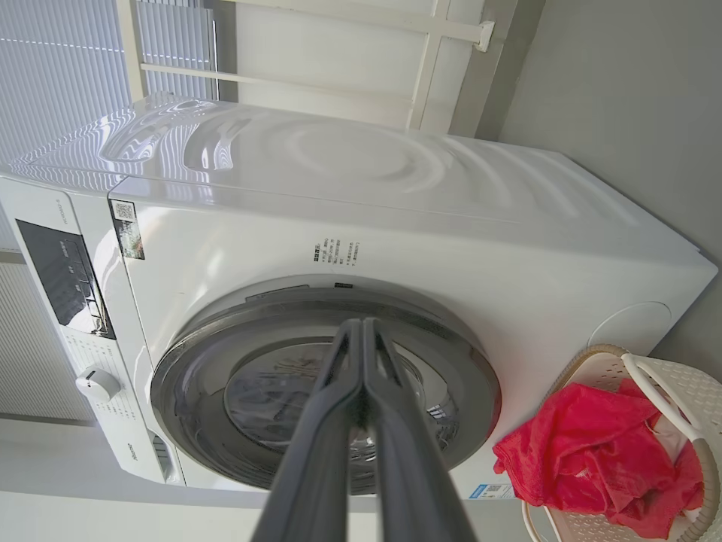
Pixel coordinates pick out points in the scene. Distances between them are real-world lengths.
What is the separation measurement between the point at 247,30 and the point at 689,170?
1123mm

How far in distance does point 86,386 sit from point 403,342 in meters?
0.428

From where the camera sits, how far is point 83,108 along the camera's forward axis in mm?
1046

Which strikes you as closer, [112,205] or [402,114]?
[112,205]

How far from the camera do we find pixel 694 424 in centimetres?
33.8

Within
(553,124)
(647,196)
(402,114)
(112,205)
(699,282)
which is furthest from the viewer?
(402,114)

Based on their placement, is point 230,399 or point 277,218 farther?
point 230,399

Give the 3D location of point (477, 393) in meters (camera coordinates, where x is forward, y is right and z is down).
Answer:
(0.476, 0.151, 0.160)

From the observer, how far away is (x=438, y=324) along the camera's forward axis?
0.425 meters

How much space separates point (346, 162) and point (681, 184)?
47.5cm

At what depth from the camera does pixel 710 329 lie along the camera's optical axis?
0.458 m

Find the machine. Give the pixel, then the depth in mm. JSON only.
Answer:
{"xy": [397, 218], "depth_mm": 426}

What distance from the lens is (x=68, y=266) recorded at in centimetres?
40.2

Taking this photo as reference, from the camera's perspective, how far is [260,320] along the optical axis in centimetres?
39.4

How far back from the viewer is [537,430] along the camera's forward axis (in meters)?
0.506

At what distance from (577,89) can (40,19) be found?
131.1 cm

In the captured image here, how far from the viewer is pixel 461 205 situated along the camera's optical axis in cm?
49.0

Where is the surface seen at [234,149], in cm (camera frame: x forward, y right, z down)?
(52.3, -17.9, -16.9)
